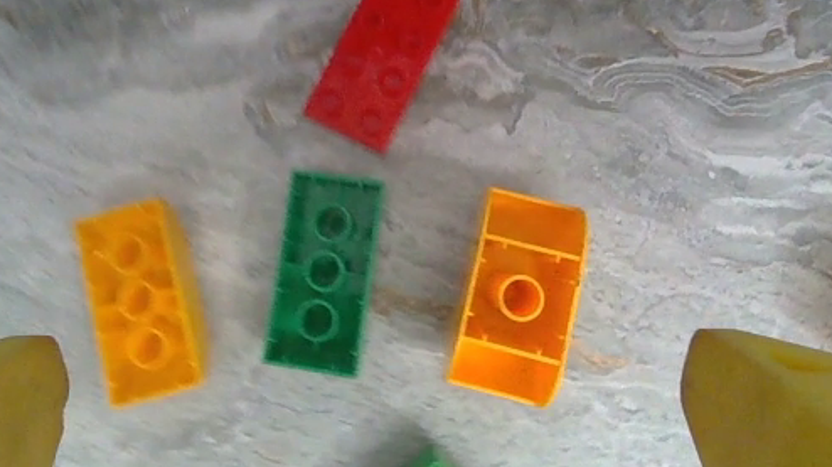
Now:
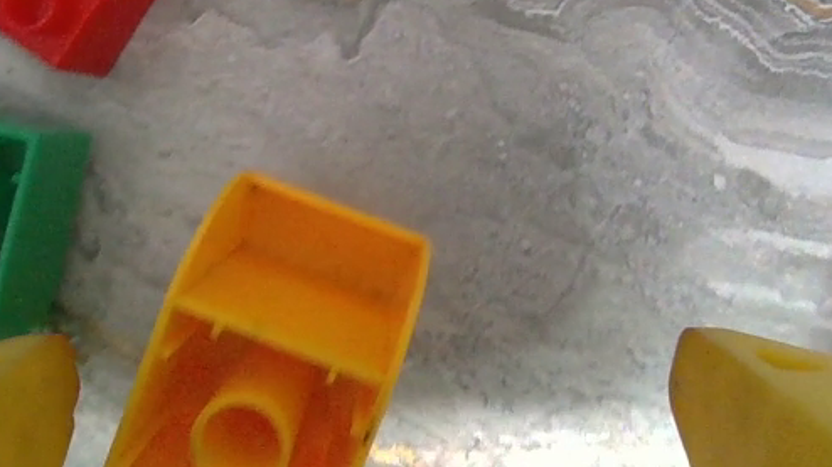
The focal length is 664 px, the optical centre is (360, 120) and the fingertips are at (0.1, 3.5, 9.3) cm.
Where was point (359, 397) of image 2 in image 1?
[572, 266]
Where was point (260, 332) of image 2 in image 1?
[525, 243]
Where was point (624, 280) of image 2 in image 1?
[672, 232]
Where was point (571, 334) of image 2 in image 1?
[650, 264]
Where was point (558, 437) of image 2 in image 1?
[653, 321]
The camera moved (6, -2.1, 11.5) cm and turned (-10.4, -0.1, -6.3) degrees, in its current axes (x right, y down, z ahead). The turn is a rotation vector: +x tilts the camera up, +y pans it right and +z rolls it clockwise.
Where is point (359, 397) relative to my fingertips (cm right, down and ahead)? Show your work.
Same point in image 1: (572, 266)
Lens distortion: small
Without the rotation = (572, 266) rotated by (10.4, 0.1, 6.3) degrees = (557, 165)
Shift in y = 165 - 397 = -232 px
Pixels from centre = 165 - 120 = 45 px
Depth = (focal length · move down - pixels from centre · move ahead) / shift = (664 · (-2.1) - 45 · 11.5) / (-232) = (-1394.4 - 517.5) / (-232) = -1911.9 / (-232) = 8.2 cm
Right of the camera = (x - centre x) · depth / focal length = (359 - 360) · 8.2 / 664 = 0.0 cm
Down from the camera = (y - centre y) · depth / focal length = (397 - 120) · 8.2 / 664 = 3.4 cm
Offset = (right, down, depth) - fingertips = (0.0, 3.4, 8.2) - (0.1, 3.5, 9.3) = (-0.1, -0.1, -1.1) cm
Between the fingers? yes
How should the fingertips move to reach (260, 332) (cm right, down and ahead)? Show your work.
Same point in image 1: (525, 243)
Lens distortion: small
Without the rotation = (525, 243) rotated by (10.4, 0.1, 6.3) degrees = (515, 138)
Shift in x = 515 - 260 = 255 px
Pixels from centre = 515 - 360 = 155 px
Depth = (focal length · move right - pixels from centre · move ahead) / shift = (664 · 6 - 155 · 11.5) / 255 = (3984 - 1782.5) / 255 = 2201.5 / 255 = 8.6 cm
Right of the camera = (x - centre x) · depth / focal length = (260 - 360) · 8.6 / 664 = -1.3 cm
Down from the camera = (y - centre y) · depth / focal length = (332 - 120) · 8.6 / 664 = 2.7 cm
Offset = (right, down, depth) - fingertips = (-1.3, 2.7, 8.6) - (0.1, 3.5, 9.3) = (-1.4, -0.8, -0.7) cm
Between the fingers? yes
